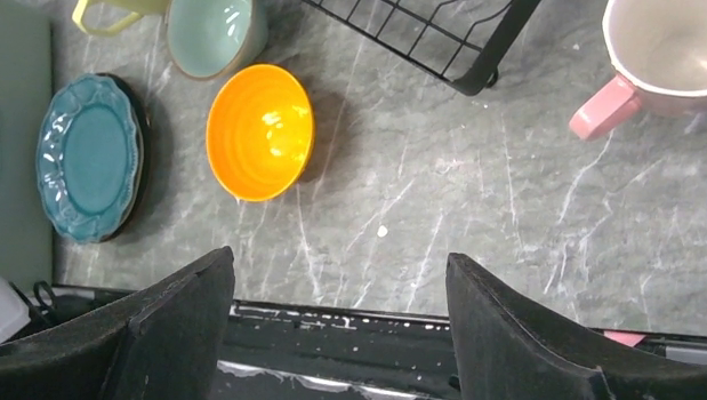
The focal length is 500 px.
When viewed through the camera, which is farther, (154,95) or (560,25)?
(154,95)

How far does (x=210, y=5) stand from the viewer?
0.51m

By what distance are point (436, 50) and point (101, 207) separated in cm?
44.3

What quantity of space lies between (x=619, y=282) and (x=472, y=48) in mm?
207

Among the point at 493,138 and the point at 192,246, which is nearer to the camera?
the point at 493,138

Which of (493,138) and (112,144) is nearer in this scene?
(493,138)

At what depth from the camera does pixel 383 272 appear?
450 mm

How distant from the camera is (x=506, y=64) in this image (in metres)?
0.40

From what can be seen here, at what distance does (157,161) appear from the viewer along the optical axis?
0.60 m

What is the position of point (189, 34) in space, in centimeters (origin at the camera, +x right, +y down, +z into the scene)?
(-17.1, -17.2, 51.3)

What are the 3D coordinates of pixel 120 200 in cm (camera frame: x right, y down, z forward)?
(-26.8, 0.1, 56.8)

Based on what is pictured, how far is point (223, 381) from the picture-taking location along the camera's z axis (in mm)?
540

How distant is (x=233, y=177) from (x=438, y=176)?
201 millimetres

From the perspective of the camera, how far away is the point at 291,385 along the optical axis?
0.49m

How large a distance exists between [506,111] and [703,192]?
147 millimetres

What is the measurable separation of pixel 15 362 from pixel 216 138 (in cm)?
44.9

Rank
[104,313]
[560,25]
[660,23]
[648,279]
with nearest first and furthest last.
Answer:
[104,313], [660,23], [648,279], [560,25]

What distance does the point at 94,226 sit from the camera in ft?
1.95

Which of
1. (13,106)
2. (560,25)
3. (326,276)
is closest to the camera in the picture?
(560,25)

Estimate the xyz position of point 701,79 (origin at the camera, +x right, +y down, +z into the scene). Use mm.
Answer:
(232, -80, 325)

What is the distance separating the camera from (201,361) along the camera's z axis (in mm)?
119

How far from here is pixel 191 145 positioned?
0.57 metres

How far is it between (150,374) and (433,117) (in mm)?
368
